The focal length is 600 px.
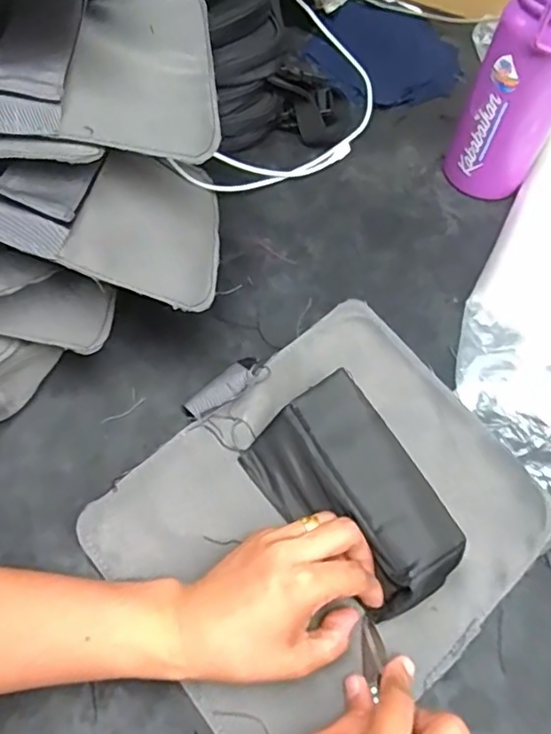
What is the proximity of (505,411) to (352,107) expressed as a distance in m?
0.363

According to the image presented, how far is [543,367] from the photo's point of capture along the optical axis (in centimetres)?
47.7

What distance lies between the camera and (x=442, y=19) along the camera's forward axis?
2.290 feet

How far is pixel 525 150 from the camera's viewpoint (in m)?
0.540

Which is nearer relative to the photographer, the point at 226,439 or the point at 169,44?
the point at 226,439

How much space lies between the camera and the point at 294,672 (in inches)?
13.64

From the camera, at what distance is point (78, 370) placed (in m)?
0.460

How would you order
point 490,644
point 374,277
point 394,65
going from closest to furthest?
point 490,644 → point 374,277 → point 394,65

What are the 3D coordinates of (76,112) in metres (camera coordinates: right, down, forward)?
(-0.132, -0.169, 0.380)

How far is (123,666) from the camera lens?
333mm

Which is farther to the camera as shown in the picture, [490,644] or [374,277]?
[374,277]

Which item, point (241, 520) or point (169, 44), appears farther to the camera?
point (169, 44)

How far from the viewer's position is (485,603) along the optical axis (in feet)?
1.307

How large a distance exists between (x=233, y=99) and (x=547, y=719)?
0.534 meters

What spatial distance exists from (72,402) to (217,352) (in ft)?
0.385

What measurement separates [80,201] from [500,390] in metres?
0.342

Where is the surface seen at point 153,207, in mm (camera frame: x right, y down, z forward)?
(-97, -127, 465)

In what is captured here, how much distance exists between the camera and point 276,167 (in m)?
0.572

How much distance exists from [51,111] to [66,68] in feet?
0.120

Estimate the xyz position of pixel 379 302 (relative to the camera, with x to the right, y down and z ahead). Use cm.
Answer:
(9.0, -5.7, 52.0)

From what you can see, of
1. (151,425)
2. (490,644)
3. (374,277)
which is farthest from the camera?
(374,277)

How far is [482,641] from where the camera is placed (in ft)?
1.285

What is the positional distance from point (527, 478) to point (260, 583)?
21.7 cm
